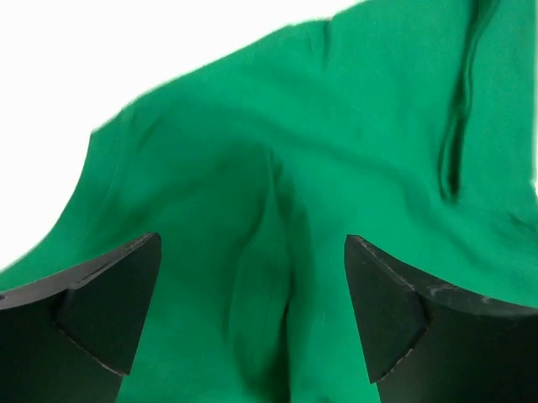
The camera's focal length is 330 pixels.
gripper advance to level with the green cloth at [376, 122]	8.7 cm
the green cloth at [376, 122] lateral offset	7.5 cm right
